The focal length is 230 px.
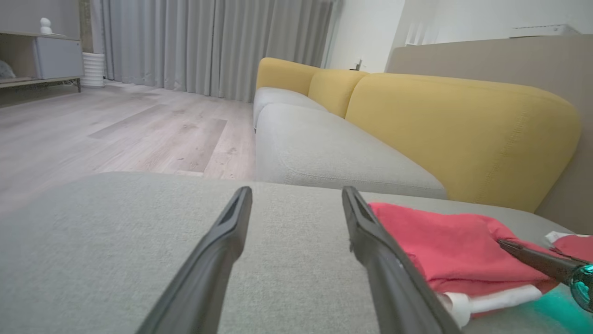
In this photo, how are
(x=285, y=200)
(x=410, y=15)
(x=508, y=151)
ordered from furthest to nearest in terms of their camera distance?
(x=410, y=15) → (x=508, y=151) → (x=285, y=200)

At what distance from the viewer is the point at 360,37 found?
7.225 feet

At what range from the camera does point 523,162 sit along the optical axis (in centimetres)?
61.3

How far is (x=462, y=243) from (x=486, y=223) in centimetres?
7.7

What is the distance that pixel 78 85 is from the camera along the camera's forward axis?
2.093 m

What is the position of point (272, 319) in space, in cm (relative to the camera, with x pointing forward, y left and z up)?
(17.7, 1.8, -11.3)

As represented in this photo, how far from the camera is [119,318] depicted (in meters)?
0.157

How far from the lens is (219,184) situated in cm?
37.4

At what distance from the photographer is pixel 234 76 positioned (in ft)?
10.800

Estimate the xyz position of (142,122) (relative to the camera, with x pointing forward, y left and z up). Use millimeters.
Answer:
(1689, 1163, 412)

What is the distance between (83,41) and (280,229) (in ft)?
10.899

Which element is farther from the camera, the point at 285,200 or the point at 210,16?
the point at 210,16

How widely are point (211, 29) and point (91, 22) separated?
1.330 m

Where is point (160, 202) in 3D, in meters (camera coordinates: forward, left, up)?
(0.294, 0.177, -0.034)

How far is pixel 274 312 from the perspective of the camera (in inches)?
7.15

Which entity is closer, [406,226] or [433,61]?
[406,226]

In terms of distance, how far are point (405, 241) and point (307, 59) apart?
3643mm

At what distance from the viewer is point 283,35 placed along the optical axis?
318.9 centimetres

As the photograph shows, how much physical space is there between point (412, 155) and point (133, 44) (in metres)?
3.658

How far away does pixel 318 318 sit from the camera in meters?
0.184

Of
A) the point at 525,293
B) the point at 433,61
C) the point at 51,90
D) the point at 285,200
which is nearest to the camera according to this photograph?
the point at 525,293

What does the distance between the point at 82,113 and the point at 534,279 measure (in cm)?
236.5

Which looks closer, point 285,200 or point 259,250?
point 259,250
